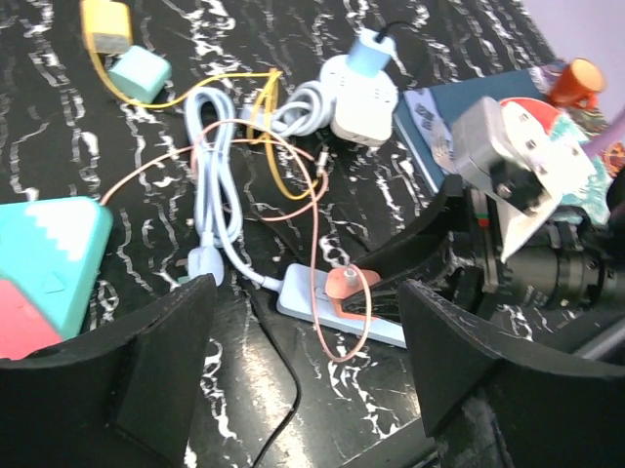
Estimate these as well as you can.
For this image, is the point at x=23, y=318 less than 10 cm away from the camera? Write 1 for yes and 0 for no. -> 0
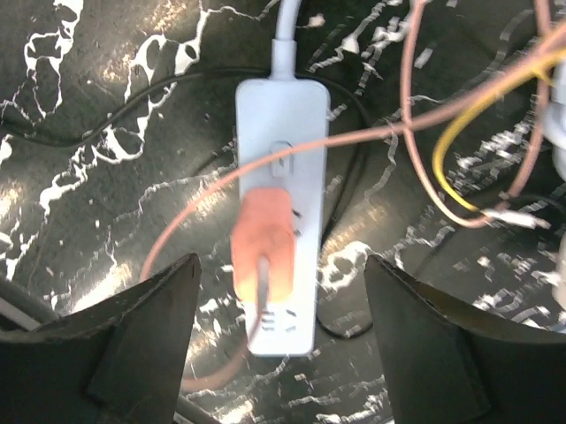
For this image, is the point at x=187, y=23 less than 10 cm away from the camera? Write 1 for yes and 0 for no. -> 0
